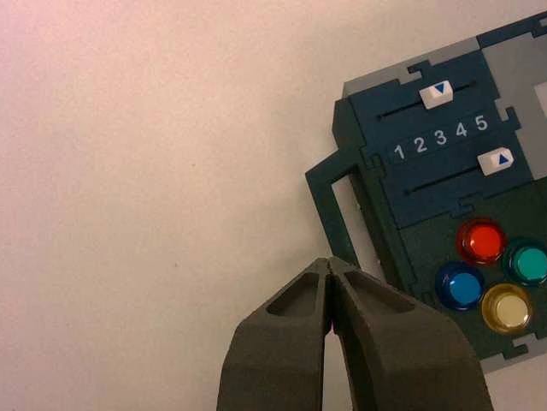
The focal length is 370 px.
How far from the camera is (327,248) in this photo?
33.6 centimetres

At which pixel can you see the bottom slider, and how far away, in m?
(496, 161), 0.227 m

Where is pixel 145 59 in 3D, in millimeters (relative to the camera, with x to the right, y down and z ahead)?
(-123, -142, 371)

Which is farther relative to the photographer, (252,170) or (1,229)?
(1,229)

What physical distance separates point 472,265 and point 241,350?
0.702 feet

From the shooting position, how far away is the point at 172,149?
1.183ft

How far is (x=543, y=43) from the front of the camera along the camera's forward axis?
24.3 centimetres

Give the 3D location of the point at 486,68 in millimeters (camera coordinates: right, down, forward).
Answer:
(149, -96, 246)

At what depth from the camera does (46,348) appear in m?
0.363

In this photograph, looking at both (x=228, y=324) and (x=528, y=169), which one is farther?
(x=228, y=324)

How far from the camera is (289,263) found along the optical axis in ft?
1.112

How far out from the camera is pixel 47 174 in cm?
37.5

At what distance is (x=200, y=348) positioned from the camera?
0.344 meters

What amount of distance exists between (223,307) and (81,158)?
0.649 ft

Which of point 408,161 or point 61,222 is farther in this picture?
point 61,222

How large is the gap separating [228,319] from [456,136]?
0.246m

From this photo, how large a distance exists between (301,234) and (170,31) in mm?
235

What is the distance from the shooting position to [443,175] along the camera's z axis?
0.244m
